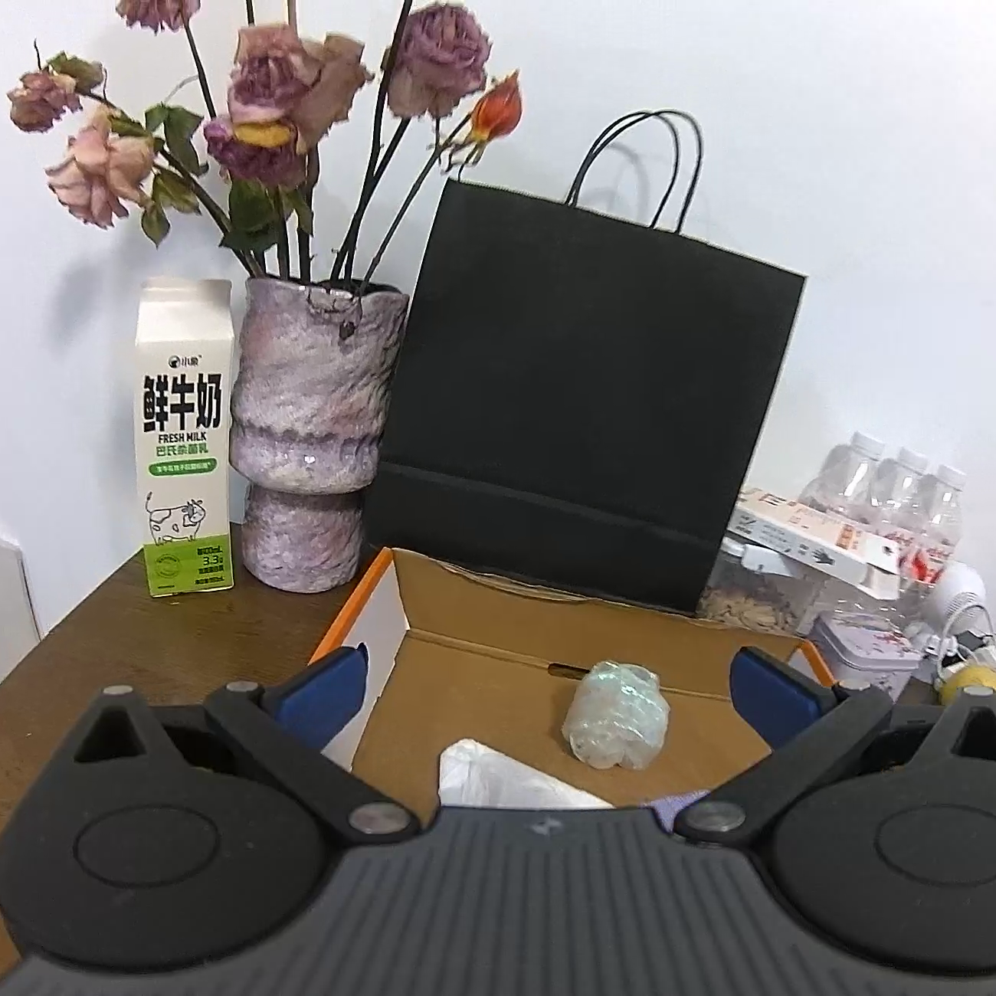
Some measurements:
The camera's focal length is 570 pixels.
Measured from the camera, the black paper bag @ (588, 368) is 369 mm away.
The span of the black paper bag @ (588, 368) from edge to edge is 250 mm.
